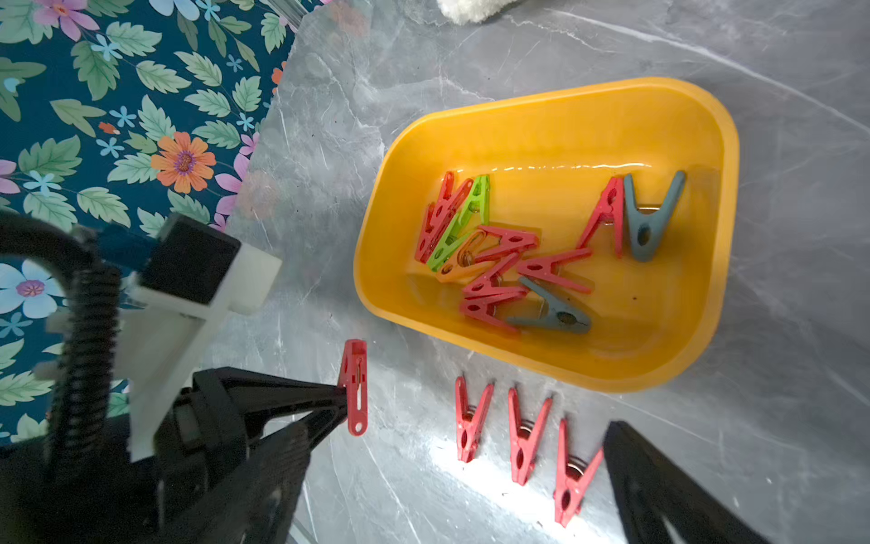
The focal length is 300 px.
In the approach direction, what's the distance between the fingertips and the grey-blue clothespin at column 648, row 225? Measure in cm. The grey-blue clothespin at column 648, row 225 is 12.8 centimeters ahead.
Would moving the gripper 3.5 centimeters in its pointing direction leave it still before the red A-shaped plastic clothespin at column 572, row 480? yes
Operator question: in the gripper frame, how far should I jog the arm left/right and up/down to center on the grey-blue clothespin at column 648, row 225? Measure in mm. It's 131 millimeters right and 21 millimeters up in the gripper's frame.
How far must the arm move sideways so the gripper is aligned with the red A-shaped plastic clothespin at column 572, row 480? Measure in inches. Roughly 3.0 inches right.
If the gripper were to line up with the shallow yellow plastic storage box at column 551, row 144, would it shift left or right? Pretty sure it's right.
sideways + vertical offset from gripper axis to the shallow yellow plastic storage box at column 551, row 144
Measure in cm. Go 7.9 centimeters right and 6.1 centimeters up.
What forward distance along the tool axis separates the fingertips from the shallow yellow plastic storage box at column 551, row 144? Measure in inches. Around 7.4 inches to go.
